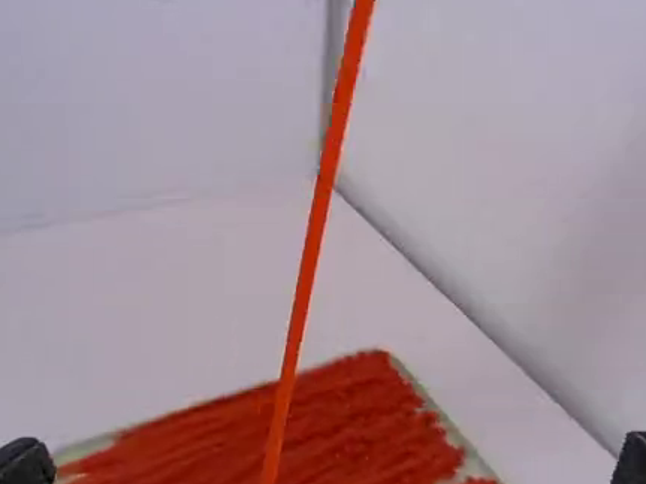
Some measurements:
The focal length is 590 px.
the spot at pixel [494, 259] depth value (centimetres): 69.7
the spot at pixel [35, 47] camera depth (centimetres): 72.4
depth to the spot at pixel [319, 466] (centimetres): 52.0
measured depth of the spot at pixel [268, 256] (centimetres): 80.8
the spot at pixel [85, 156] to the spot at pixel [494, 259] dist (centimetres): 56.4
